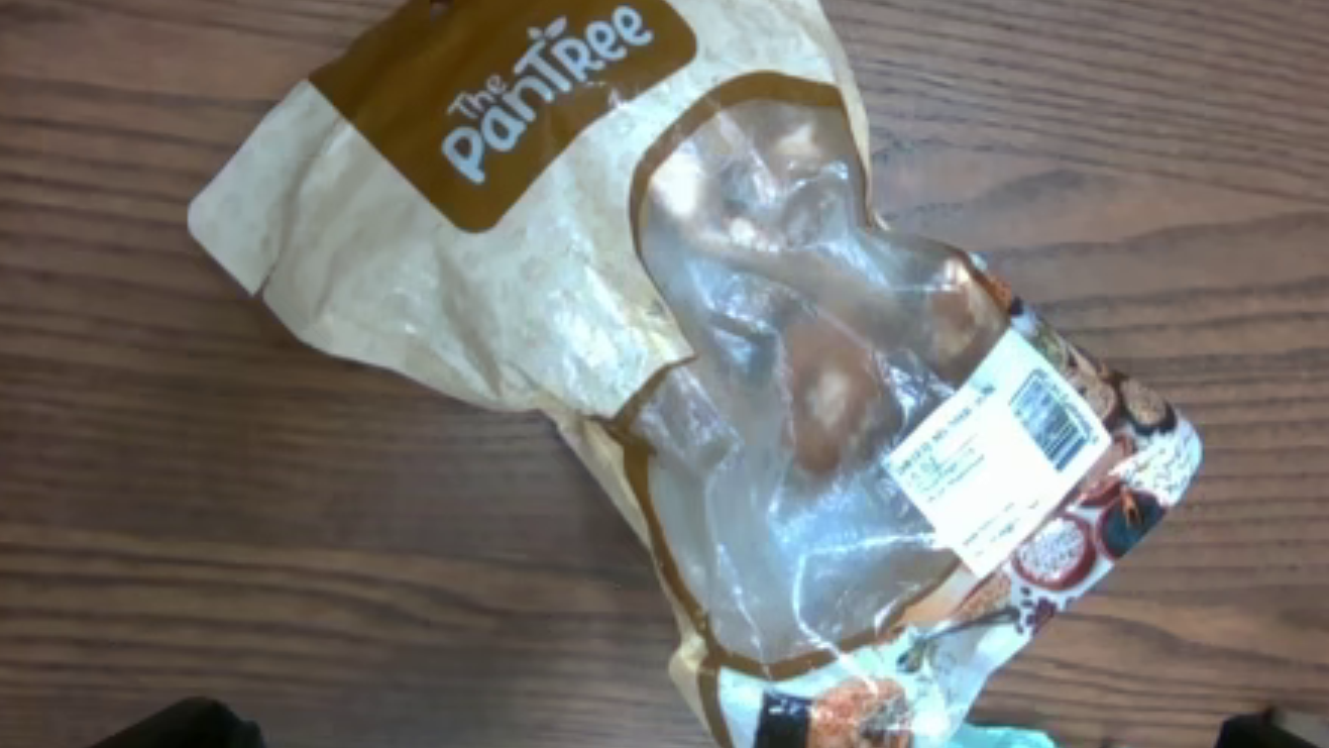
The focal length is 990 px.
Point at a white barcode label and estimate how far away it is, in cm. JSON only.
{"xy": [1006, 443], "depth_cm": 23.3}
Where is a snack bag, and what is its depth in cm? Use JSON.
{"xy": [543, 213], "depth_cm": 19.9}
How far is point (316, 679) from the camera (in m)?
0.25
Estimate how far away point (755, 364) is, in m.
0.23
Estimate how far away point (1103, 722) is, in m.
0.28
